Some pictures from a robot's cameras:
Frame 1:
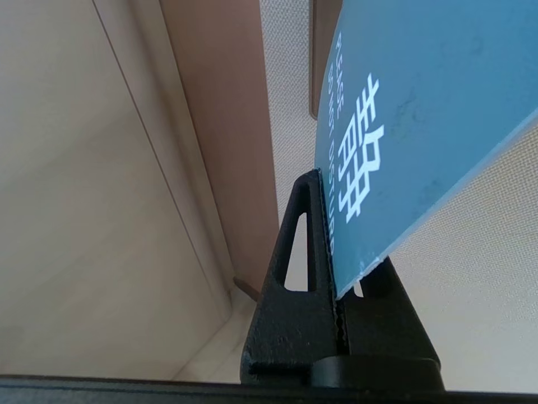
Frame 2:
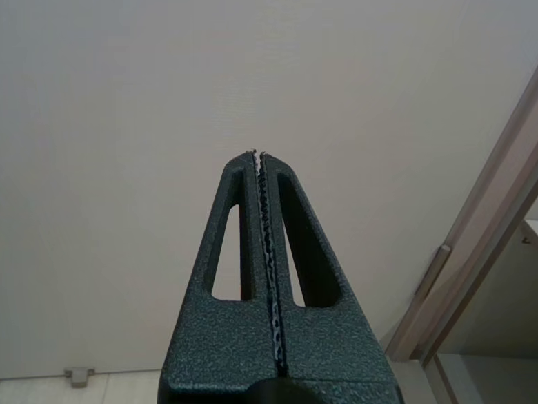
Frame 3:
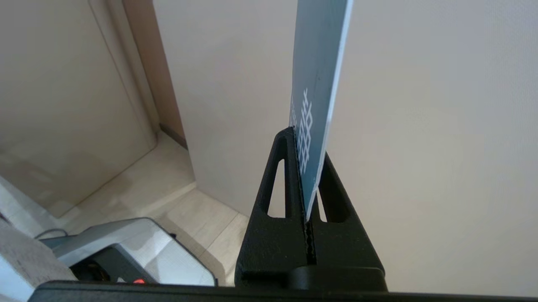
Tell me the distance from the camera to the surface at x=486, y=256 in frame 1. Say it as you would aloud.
twenty-three centimetres
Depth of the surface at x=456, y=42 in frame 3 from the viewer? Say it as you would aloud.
twenty-seven centimetres
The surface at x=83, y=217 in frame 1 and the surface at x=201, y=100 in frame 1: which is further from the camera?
the surface at x=201, y=100 in frame 1
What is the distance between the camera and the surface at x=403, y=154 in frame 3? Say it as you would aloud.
forty centimetres
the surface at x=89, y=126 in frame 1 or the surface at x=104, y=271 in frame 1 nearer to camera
the surface at x=89, y=126 in frame 1
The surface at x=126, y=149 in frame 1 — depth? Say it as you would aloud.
fifty-two centimetres
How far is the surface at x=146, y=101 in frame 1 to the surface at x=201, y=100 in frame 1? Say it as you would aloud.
twelve centimetres
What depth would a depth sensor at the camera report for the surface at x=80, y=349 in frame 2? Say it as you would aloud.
seventy-five centimetres
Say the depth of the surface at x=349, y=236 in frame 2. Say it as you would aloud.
sixty-eight centimetres
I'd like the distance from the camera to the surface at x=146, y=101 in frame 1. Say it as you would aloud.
fifty-one centimetres
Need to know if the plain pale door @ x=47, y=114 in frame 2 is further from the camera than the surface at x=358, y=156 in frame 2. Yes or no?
no
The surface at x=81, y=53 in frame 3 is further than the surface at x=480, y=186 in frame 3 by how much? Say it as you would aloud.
thirty-five centimetres
